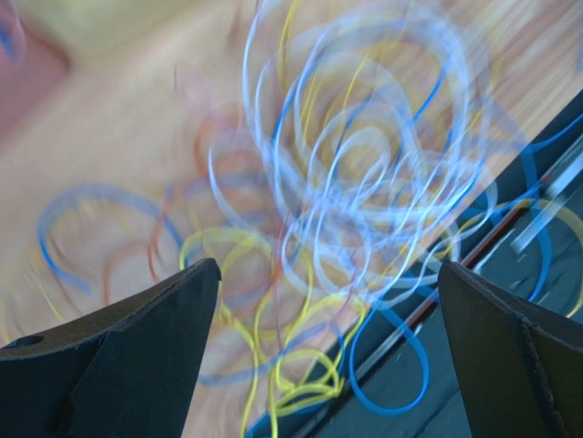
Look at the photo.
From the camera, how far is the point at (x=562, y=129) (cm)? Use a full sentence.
The distance from the camera to the point at (x=562, y=129) is 30.3 centimetres.

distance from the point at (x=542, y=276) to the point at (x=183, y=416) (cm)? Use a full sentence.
The point at (x=183, y=416) lies at a distance from the point at (x=542, y=276) of about 30.0 centimetres.

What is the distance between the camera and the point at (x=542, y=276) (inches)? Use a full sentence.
Seen from the camera, the point at (x=542, y=276) lies at a depth of 11.9 inches.

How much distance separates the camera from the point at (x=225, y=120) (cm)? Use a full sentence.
Looking through the camera, the point at (x=225, y=120) is about 26.1 centimetres away.

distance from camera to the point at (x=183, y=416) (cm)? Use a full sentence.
Measured from the camera, the point at (x=183, y=416) is 11.9 centimetres away.

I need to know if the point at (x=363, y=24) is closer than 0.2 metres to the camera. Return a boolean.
false

